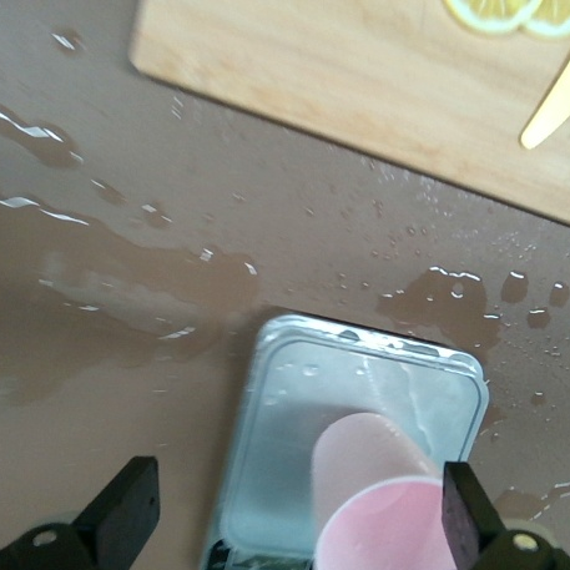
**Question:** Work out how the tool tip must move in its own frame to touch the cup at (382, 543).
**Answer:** right by 32 millimeters / down by 46 millimeters / forward by 42 millimeters

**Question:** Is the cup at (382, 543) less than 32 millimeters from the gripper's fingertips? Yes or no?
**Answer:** no

